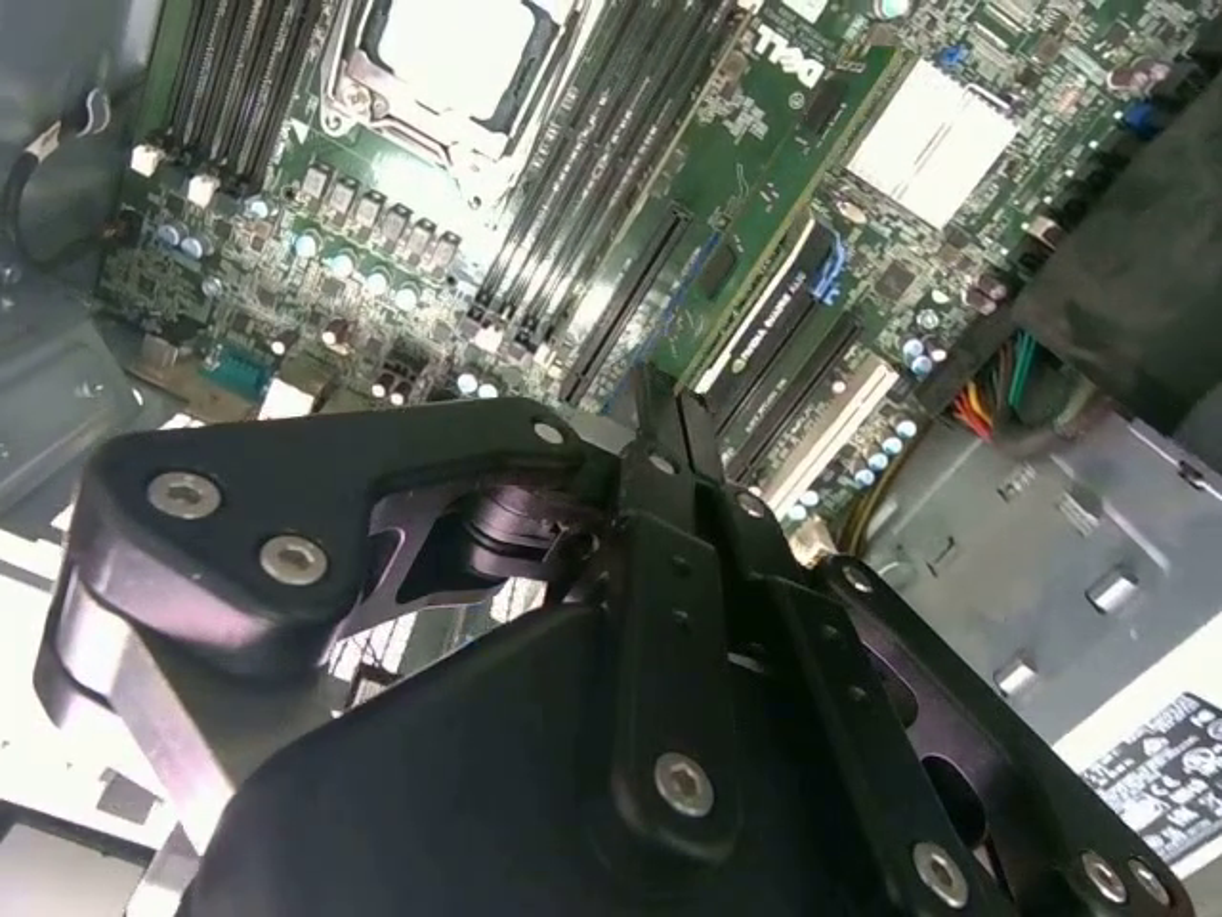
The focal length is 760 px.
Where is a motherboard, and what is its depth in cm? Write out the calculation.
Location: (392, 201)
Opposite edges: (104, 266), (1022, 266)
Size in pixels = 1022 - 104 = 918 px
Real size ≈ 35.9 cm
Depth = focal length · real size / size in pixels = 760 · 35.9 / 918 = 29.7 cm
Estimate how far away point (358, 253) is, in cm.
29.1
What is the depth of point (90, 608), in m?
0.07
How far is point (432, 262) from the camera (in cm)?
29.3
